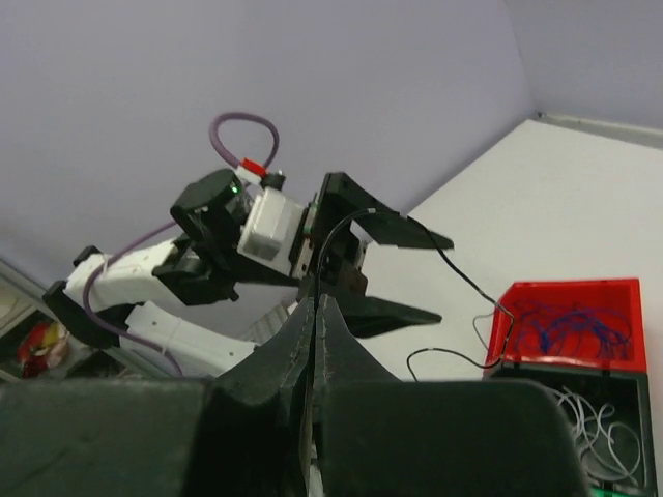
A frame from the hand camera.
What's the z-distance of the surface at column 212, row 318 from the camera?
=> Its depth is about 89.9 cm.
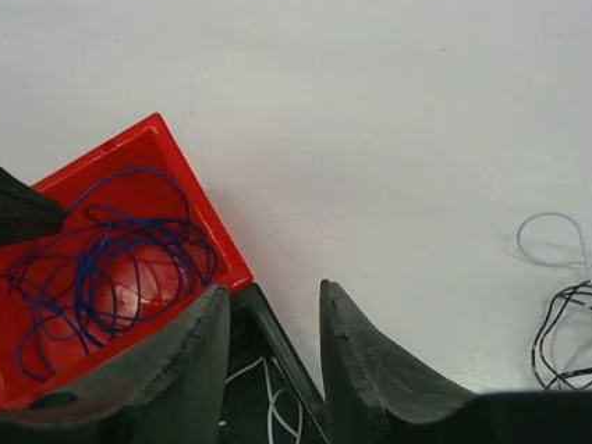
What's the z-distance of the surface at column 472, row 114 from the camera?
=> Its depth is about 38.0 cm.
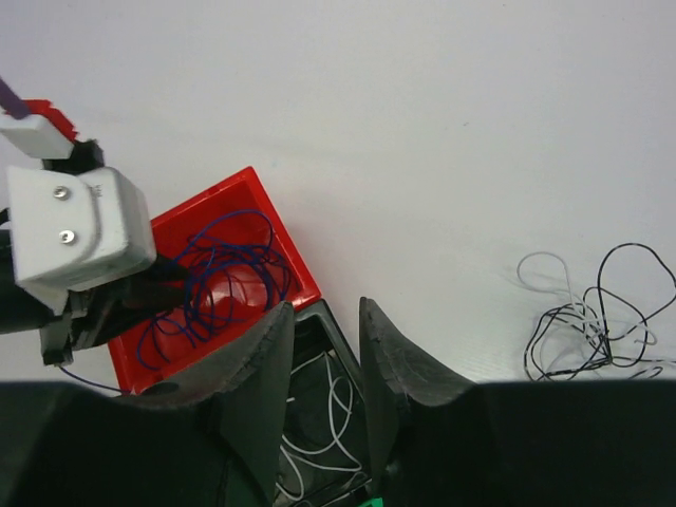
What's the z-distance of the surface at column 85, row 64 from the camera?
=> Its depth is about 49.9 cm.
